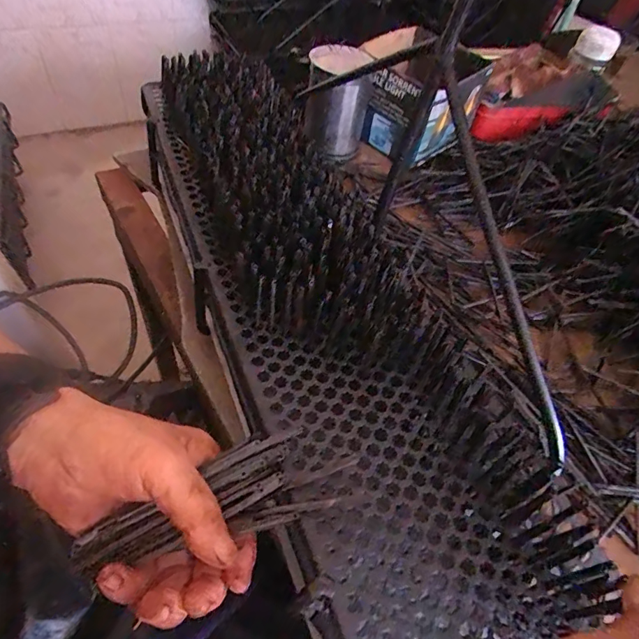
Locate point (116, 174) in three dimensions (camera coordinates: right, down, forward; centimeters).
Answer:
(-23.7, -16.8, 52.2)

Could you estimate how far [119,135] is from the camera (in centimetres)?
144.6

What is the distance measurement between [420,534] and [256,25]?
1484 millimetres

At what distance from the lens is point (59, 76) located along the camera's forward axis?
1.360 metres

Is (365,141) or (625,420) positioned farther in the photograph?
(365,141)

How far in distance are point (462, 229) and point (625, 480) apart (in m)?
0.309

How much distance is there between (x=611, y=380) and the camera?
1.398ft

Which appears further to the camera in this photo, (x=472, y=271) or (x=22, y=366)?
(x=472, y=271)

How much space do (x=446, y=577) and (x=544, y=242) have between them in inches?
16.85

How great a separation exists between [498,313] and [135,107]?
143.1 cm

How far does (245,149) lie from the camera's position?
1.234ft

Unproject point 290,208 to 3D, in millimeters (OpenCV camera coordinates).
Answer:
(-22, -83, 337)

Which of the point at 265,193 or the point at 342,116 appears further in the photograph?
the point at 342,116

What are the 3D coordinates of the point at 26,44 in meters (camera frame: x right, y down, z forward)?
(-0.809, -0.760, 1.238)

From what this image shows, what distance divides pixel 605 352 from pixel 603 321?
0.108 ft

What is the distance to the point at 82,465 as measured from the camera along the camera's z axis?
0.665 feet

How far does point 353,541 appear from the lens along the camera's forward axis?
0.225 m

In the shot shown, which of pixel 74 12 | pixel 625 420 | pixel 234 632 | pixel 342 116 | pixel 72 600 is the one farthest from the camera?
pixel 74 12

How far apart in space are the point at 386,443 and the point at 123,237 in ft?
1.257

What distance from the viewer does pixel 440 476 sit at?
25.7 cm

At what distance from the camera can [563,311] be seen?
468 millimetres

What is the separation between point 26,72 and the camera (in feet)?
4.290

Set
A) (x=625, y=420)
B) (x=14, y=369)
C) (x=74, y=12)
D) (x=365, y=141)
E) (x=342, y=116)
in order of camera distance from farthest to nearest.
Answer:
(x=74, y=12), (x=365, y=141), (x=342, y=116), (x=625, y=420), (x=14, y=369)
